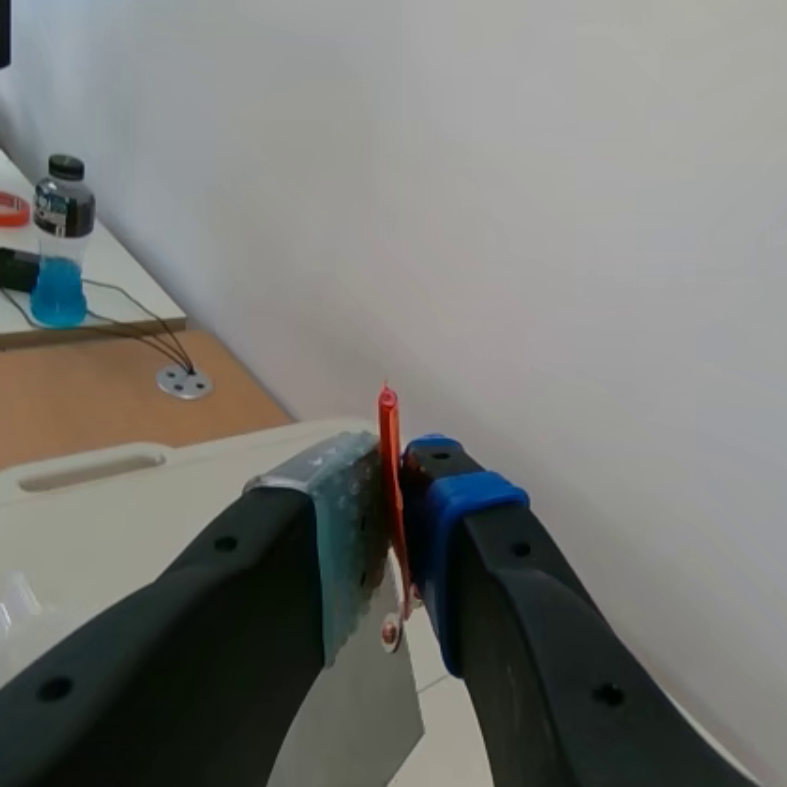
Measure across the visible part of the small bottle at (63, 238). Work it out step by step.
Actual span ≈ 22.8 cm
Edge pixels: (60, 327), (66, 156)
Span in pixels = √((66 − 60)² + (327 − 156)²) = 171 px
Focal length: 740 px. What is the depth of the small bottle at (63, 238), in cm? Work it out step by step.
Distance from the camera = focal length × actual span ÷ span in pixels = 740 × 22.8 ÷ 171 = 98.7 cm
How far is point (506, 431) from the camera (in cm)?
78.4
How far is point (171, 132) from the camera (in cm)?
107.8
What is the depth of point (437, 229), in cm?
78.3
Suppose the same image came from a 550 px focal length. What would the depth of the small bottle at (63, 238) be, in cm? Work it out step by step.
Distance from the camera = focal length × actual span ÷ span in pixels = 550 × 22.8 ÷ 171 = 73.3 cm
